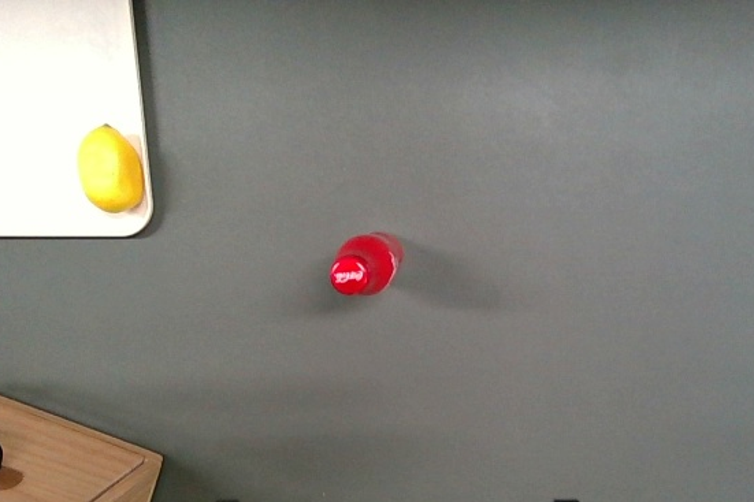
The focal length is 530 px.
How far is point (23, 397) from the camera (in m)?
0.603
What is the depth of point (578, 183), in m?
0.544
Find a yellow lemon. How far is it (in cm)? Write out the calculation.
Position in the image: (110, 164)
Edges: (81, 184), (137, 156)
Size in pixels = √((137 - 81)² + (184 - 156)²) = 63 px
Real size ≈ 5.9 cm
Distance = focal length · real size / size in pixels = 530 · 5.9 / 63 = 49.6 cm
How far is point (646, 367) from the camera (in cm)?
58.4
